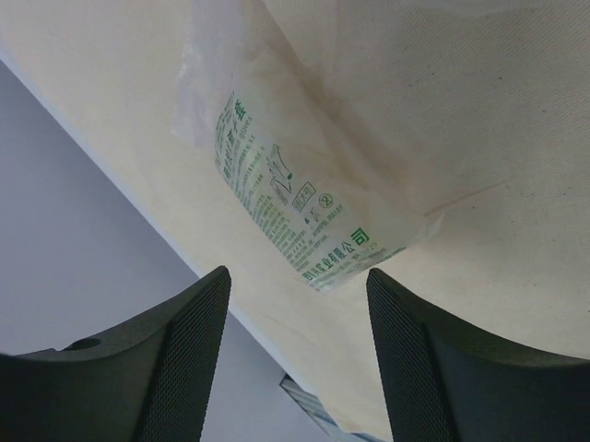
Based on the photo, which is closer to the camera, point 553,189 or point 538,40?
point 538,40

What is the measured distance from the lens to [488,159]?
111 mm

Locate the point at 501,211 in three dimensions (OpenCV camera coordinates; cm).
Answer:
(6.8, -0.4, 12.1)

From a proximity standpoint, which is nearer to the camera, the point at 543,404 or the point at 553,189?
the point at 543,404

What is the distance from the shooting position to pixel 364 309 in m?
0.22

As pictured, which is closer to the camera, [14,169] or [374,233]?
[374,233]

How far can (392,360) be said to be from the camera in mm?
105

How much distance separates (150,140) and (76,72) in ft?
0.19

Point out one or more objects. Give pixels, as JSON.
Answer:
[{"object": "clear packet", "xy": [286, 203]}]

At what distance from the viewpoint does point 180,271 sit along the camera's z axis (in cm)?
41.1

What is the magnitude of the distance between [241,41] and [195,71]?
0.04 metres

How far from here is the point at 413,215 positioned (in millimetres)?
144

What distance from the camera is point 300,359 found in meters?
0.37

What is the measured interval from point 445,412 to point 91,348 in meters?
0.07

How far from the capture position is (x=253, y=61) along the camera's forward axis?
129mm

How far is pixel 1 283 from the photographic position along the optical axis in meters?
0.30

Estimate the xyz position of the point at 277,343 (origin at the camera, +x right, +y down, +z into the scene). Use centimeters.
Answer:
(-2.4, 12.5, 37.5)

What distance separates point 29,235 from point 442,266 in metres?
0.34
